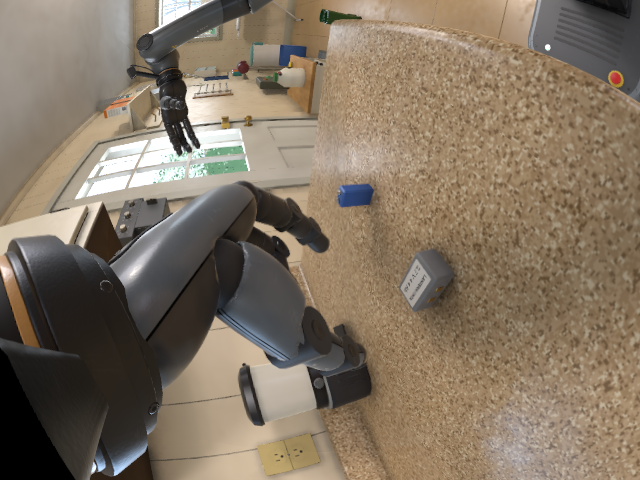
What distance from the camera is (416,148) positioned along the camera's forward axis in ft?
0.827

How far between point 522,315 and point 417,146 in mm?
186

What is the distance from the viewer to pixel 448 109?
0.199m

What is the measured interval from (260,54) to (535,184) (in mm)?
3946

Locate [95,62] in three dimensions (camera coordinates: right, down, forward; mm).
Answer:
(-2233, -1765, 1587)

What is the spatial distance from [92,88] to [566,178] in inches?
124.61

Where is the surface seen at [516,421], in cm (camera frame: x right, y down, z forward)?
(17.0, 15.7, 15.1)

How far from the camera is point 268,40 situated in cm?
328.1

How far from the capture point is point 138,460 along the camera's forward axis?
302 mm

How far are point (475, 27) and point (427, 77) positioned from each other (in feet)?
4.049

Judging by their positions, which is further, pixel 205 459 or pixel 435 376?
pixel 205 459

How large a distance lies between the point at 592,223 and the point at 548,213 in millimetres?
34

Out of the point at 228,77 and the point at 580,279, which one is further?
the point at 228,77

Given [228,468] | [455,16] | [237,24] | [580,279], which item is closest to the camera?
[580,279]

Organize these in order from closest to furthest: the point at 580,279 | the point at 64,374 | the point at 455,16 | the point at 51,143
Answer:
the point at 64,374
the point at 580,279
the point at 455,16
the point at 51,143

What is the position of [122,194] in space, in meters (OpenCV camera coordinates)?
(-0.869, -0.200, 0.953)

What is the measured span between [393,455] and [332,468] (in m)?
0.138

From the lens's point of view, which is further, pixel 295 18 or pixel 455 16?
pixel 295 18

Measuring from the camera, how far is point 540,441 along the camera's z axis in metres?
0.122

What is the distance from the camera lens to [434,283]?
0.222m

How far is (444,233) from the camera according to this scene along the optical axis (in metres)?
0.235

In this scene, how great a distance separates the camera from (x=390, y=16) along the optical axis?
1.356 m

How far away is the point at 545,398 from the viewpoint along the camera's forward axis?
12.8 cm
